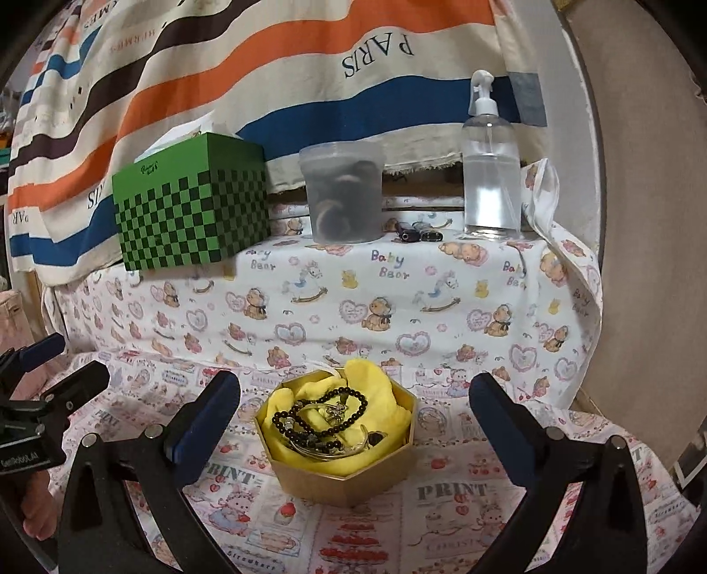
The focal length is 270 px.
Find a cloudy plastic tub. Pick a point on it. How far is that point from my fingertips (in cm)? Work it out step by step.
Where the fingertips would meet: at (354, 369), depth ≈ 12.9 cm
Cloudy plastic tub: at (343, 194), depth ≈ 25.7 cm
Forward = object depth - fingertip depth = 25.7 - 12.9 = 12.8 cm
Right of the fingertips ≈ -1.0 cm
Down from the fingertips ≈ -13.6 cm
Total distance = sqrt(forward^2 + right^2 + down^2) = sqrt(12.8^2 + (-1.0)^2 + (-13.6)^2) = 18.7 cm
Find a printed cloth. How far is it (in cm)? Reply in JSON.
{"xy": [464, 499], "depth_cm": 13.1}
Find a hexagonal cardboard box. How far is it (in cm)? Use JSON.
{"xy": [349, 479], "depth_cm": 13.2}
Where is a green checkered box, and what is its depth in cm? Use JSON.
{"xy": [190, 212], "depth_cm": 22.9}
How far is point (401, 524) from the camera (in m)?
0.12
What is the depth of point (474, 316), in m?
0.26
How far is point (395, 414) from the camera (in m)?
0.20
